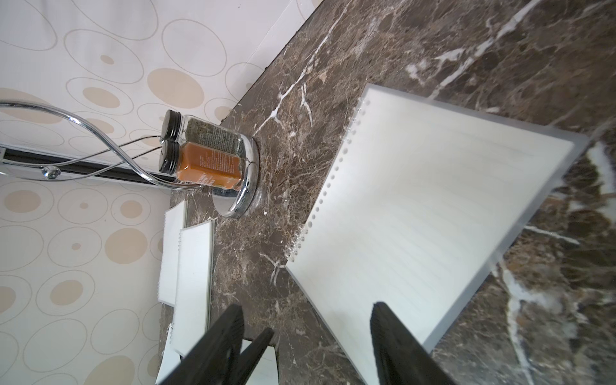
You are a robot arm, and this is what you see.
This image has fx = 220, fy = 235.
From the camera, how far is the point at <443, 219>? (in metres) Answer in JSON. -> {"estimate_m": 0.160}
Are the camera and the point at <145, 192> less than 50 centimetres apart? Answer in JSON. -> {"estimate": false}
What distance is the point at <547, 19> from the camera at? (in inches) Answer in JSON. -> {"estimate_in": 5.3}
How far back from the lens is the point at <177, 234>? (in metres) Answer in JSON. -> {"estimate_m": 0.613}
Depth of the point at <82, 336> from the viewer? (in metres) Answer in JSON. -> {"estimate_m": 0.568}
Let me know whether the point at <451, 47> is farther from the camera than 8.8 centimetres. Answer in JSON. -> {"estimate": true}
